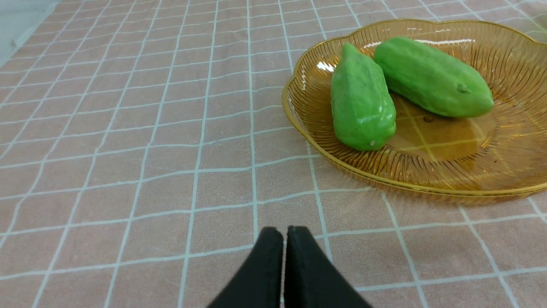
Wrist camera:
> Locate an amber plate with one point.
(427,171)
